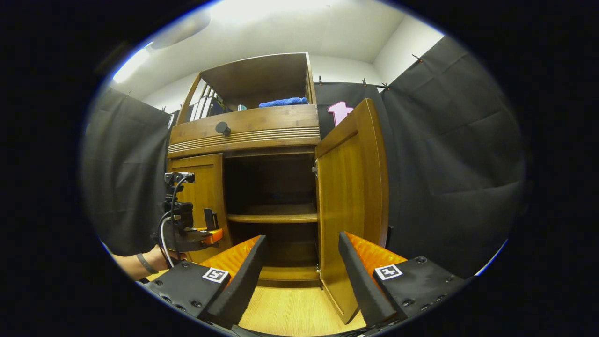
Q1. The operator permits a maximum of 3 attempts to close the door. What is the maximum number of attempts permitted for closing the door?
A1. 3 attempts

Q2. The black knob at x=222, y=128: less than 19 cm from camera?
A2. no

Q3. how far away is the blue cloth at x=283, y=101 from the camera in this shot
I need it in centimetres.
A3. about 43.6 cm

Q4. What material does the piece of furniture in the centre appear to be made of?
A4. It appears to be made of wood.

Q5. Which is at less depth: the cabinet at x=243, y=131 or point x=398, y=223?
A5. the cabinet at x=243, y=131

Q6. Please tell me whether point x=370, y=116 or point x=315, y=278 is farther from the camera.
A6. point x=315, y=278

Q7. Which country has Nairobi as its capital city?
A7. Nairobi is the capital city of Kenya.

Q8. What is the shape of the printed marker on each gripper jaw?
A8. Approximately square

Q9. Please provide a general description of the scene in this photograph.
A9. A wooden cabinet with a drawer and open lower doors stands in a room, flanked by dark curtains. Two gripper jaws with orange parts and printed markers extend into the foreground, and part of a person's arm is visible at the left beside another device. A blue item rests in the open upper section of the cabinet.

